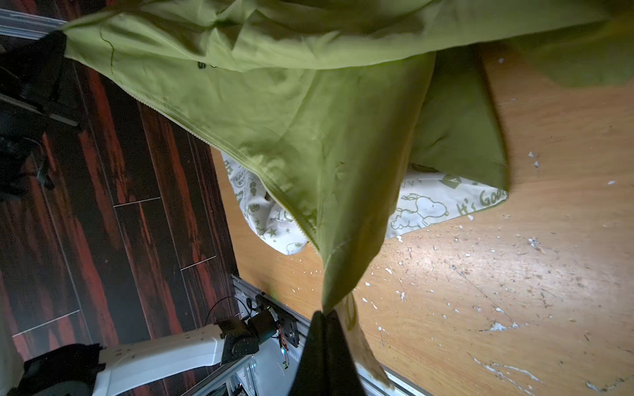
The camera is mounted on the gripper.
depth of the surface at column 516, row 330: 20.4 centimetres.
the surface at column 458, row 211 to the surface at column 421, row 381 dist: 23.7 centimetres.
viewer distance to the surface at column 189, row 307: 73.6 centimetres.
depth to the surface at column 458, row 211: 20.6 centimetres.
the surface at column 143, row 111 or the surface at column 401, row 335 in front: The surface at column 401, row 335.
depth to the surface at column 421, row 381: 29.6 centimetres.
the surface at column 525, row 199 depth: 18.0 centimetres.
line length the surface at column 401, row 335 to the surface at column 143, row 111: 86.0 centimetres.
